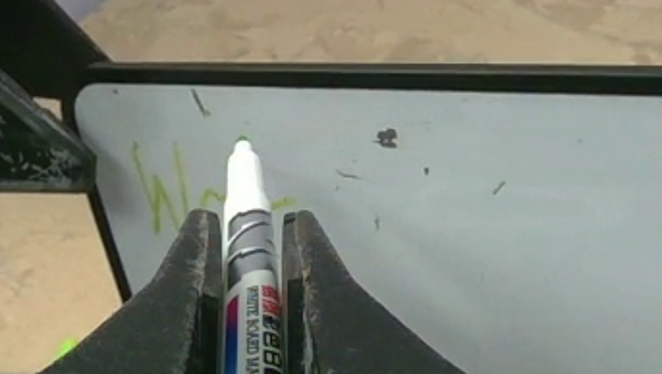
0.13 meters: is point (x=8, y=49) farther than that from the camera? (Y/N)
Y
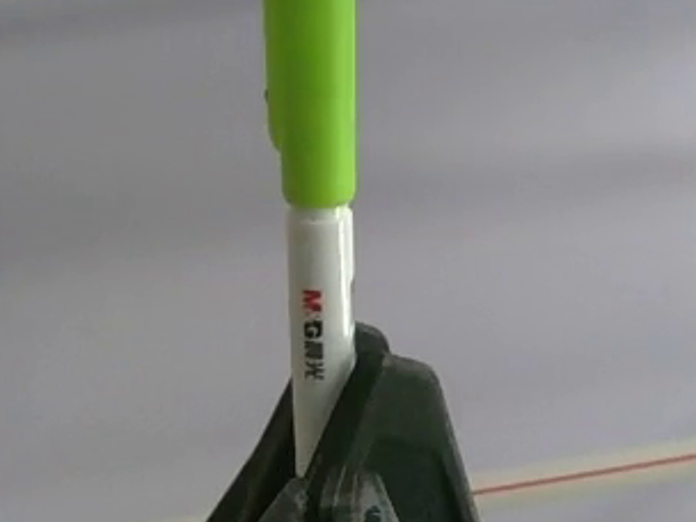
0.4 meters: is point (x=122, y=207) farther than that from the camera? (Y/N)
Y
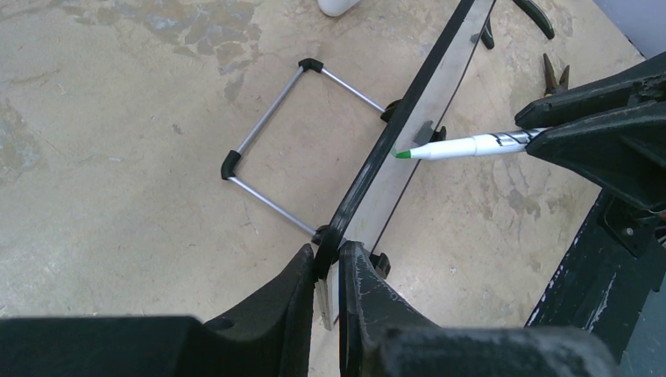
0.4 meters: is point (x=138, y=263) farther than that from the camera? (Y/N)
N
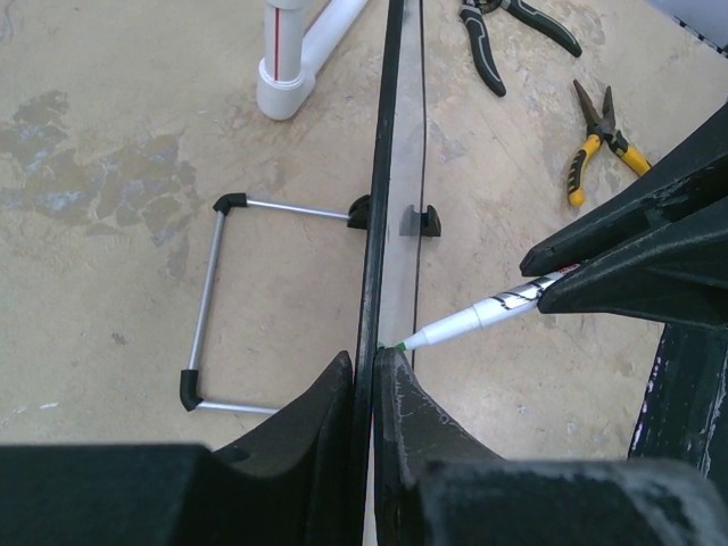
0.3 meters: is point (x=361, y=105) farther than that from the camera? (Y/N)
Y
